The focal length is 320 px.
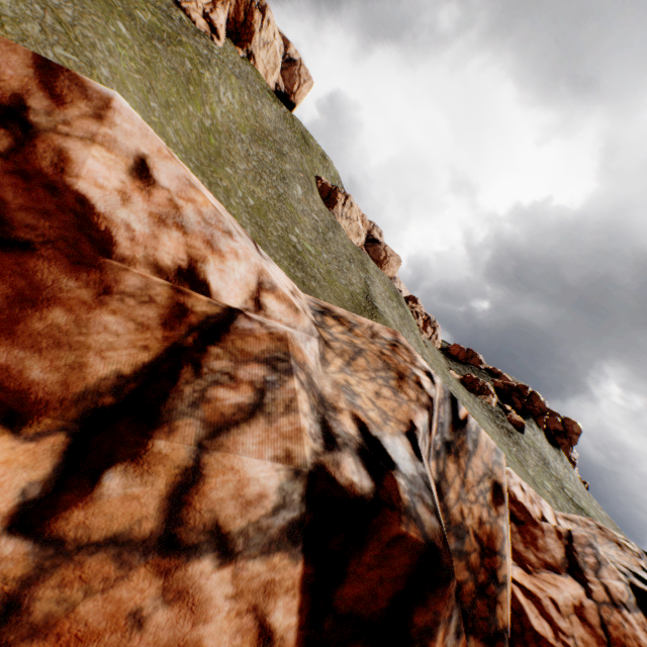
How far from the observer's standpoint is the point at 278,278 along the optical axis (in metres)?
5.84

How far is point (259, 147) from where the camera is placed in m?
44.7

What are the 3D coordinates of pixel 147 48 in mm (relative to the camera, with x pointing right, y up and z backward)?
(-13795, 21542, -25297)

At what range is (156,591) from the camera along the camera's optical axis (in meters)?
2.70

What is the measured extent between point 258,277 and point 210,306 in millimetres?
1308

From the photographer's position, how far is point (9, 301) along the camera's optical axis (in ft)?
10.2

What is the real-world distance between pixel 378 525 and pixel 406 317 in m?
50.8

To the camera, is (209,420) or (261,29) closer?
(209,420)

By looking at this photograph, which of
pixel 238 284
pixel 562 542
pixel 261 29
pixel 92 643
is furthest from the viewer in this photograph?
pixel 261 29

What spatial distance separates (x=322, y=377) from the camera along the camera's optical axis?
518cm

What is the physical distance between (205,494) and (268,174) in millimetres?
44211

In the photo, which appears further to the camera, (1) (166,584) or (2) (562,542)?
(2) (562,542)

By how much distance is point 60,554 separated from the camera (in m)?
2.45

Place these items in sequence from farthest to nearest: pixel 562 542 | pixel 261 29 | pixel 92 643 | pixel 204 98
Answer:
pixel 261 29 > pixel 204 98 > pixel 562 542 > pixel 92 643

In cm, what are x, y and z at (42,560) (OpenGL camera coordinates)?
(-208, -176, -240)

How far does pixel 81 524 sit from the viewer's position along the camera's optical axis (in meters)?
2.56

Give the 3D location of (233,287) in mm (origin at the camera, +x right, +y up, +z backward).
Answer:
(-1341, 532, -4793)

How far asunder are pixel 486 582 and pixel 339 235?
5176 centimetres

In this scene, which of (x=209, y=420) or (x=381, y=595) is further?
(x=381, y=595)

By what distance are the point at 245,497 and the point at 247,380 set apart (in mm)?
1238

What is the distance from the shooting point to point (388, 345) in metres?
7.28

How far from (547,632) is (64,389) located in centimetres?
1418

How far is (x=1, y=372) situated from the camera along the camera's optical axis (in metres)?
2.97
